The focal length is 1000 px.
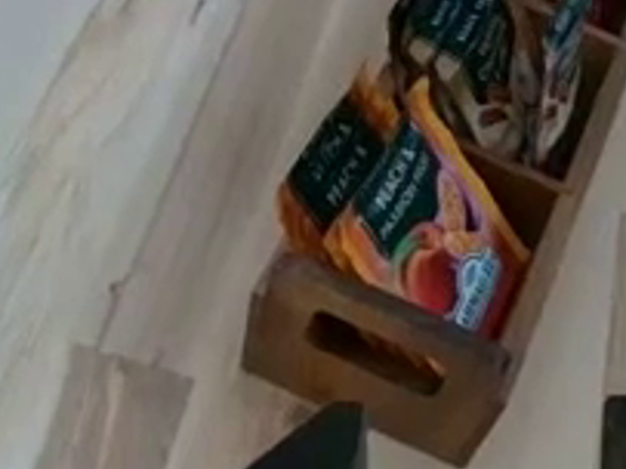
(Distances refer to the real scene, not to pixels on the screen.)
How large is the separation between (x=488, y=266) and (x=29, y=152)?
167 millimetres

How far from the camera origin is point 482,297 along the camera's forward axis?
0.298 metres

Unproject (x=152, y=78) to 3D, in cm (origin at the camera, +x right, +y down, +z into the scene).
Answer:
(-5.9, -5.8, 38.6)

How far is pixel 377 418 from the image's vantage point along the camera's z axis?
0.306 m

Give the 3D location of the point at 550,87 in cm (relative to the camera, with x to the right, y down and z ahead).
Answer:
(8.2, -5.0, 33.9)

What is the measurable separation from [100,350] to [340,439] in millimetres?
236

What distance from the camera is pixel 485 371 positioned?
270mm

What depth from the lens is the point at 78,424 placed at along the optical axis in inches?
12.02

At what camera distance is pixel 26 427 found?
0.994 ft

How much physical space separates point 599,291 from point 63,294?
18.6cm

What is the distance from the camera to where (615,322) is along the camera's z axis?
13.72 inches

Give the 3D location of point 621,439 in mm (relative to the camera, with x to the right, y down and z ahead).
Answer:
(30, 20, 94)

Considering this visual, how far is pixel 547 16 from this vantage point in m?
0.350

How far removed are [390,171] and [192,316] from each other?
0.086 meters

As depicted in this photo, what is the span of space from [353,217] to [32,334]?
113 millimetres

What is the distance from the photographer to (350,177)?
0.962 feet

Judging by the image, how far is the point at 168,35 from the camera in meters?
0.399

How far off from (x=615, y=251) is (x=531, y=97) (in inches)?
2.82
